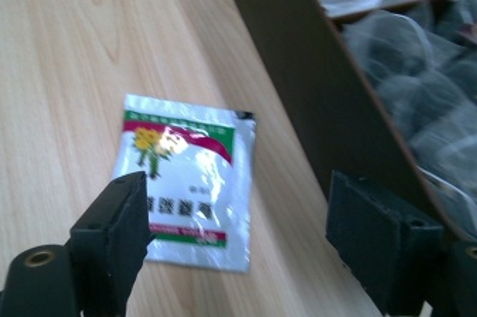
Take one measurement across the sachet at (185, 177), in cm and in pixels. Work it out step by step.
Actual span ≈ 8.4 cm
Endpoints: (175, 264), (195, 105)
Span in pixels = √((195 - 175)² + (264 - 105)²) = 160 px
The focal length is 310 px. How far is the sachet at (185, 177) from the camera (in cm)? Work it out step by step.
Distance = focal length × actual span / span in pixels = 310 × 8.4 / 160 = 16.3 cm
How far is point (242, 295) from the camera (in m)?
0.138
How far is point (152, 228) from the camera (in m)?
0.144
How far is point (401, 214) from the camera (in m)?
0.069
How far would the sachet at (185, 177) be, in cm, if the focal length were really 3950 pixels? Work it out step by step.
Distance = focal length × actual span / span in pixels = 3950 × 8.4 / 160 = 207.4 cm
